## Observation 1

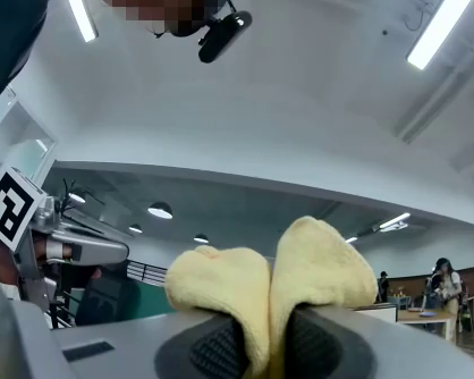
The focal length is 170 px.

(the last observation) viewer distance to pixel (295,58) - 191cm
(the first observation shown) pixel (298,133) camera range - 199cm
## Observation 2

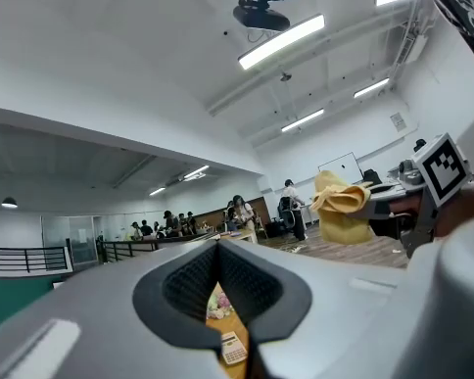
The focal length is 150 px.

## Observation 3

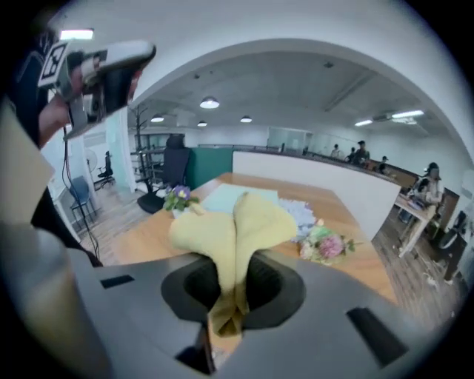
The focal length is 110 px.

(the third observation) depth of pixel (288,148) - 510cm
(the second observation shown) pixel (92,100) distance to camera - 86cm
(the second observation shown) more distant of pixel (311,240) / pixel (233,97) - Pixel (311,240)
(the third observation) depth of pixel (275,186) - 82cm
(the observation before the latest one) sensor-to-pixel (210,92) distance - 266cm
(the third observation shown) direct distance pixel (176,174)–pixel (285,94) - 428cm
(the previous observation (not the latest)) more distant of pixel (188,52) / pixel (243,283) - Pixel (188,52)
